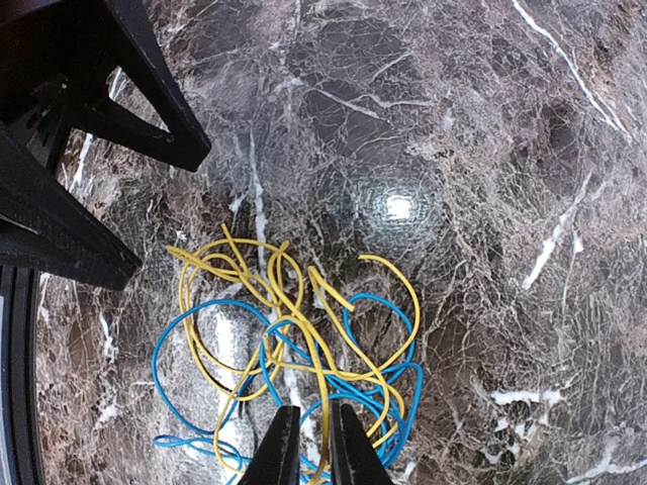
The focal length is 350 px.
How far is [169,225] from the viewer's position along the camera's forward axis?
0.639 feet

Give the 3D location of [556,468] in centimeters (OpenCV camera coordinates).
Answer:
(12.1, 11.3, 11.8)

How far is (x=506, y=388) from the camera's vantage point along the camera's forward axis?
13.7cm

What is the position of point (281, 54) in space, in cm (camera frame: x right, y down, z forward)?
(-2.3, -13.1, 21.6)

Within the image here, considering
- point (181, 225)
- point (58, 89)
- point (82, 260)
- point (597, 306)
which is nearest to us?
point (82, 260)

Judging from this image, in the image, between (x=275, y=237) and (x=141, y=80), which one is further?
(x=275, y=237)

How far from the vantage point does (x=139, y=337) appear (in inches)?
7.06

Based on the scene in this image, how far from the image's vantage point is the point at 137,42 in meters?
0.100

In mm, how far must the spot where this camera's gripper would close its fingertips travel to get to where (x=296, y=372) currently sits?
67

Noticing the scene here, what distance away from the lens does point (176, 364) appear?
0.561 ft

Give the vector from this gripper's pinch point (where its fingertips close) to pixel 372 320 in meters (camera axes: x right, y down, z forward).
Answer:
(0.027, -0.016, 0.065)

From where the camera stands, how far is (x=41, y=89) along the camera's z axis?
9.7cm

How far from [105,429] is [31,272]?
0.465ft

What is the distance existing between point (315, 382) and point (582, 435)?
14.3cm

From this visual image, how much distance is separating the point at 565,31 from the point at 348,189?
8.59 inches

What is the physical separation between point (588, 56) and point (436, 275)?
0.686 ft

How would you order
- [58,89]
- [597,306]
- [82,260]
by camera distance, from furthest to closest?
[597,306], [58,89], [82,260]

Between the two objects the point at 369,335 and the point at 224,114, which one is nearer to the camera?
the point at 369,335

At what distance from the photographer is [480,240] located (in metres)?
0.158

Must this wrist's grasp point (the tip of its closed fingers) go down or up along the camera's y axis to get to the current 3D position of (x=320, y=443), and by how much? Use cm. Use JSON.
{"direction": "down", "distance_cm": 4.2}

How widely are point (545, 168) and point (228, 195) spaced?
0.180m

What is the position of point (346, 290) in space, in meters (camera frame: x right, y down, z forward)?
(0.015, 0.023, 0.165)

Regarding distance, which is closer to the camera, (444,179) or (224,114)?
(444,179)

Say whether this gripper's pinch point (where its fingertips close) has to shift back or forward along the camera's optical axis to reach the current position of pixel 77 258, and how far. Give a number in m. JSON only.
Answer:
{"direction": "back", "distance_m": 0.017}

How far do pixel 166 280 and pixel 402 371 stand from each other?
13.6 cm

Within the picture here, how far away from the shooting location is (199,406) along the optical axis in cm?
16.2

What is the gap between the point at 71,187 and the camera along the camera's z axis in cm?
22.5
